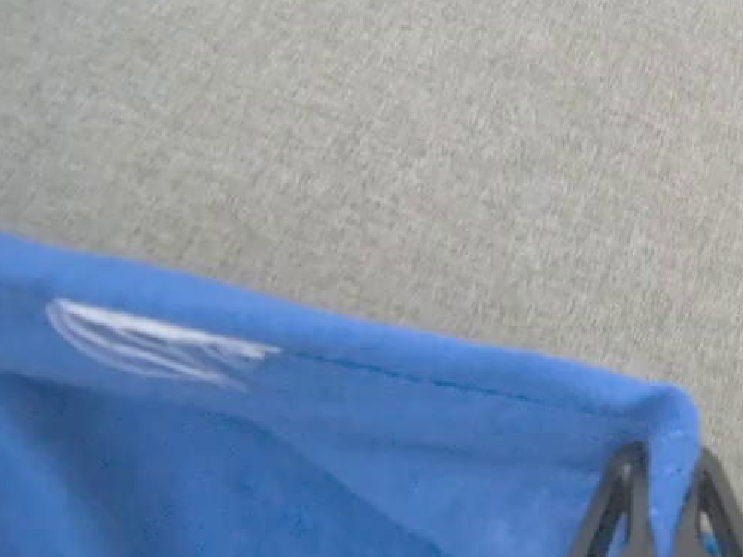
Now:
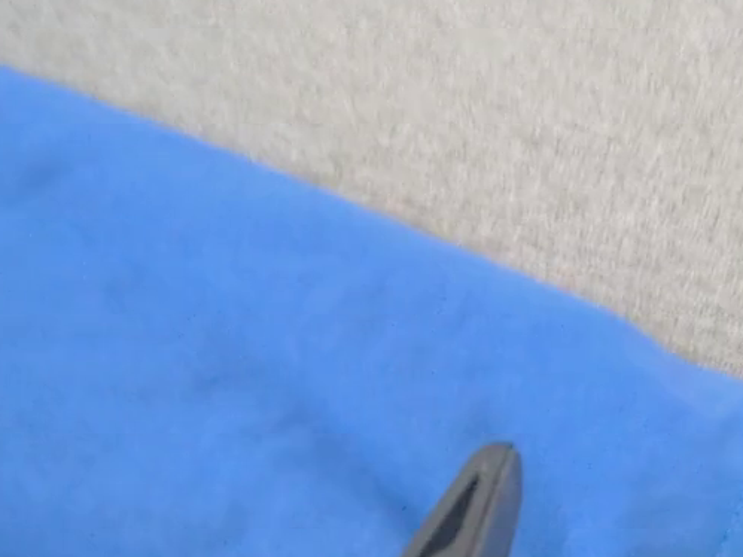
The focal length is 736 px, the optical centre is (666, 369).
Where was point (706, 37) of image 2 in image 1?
[541, 249]
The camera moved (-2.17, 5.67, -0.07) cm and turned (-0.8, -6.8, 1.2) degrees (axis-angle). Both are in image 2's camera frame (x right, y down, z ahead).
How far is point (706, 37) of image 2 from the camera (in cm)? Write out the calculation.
Match in image 1: (541, 249)
Lens distortion: small
Corrected for the turn = (541, 249) rotated by (0.8, 6.8, -1.2) degrees = (627, 242)
Parallax in y = 242 - 37 = 205 px
Pixels from centre = 242 - 369 = -127 px
Depth = (focal length * move down - pixels from centre * move ahead) / parallax = (736 * 5.67 - (-127) * (-0.07)) / 205 = (4173.12 - 8.89) / 205 = 4164.23 / 205 = 20.3 cm
